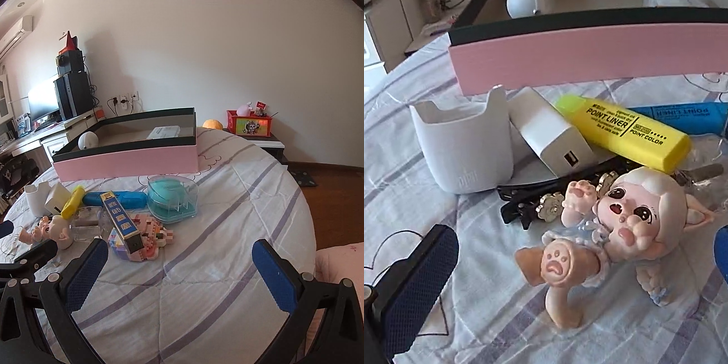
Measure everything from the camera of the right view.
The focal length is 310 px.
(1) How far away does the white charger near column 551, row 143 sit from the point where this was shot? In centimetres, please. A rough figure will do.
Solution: Around 15 centimetres.
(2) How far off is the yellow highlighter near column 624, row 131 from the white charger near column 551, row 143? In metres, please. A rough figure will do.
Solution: Around 0.04 metres.
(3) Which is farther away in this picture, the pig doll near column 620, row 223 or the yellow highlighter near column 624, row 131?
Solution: It would be the yellow highlighter.
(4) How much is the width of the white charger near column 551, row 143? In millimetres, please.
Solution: Around 22 millimetres, I'd say.
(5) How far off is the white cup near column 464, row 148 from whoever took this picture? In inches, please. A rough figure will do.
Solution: About 6 inches from the camera.
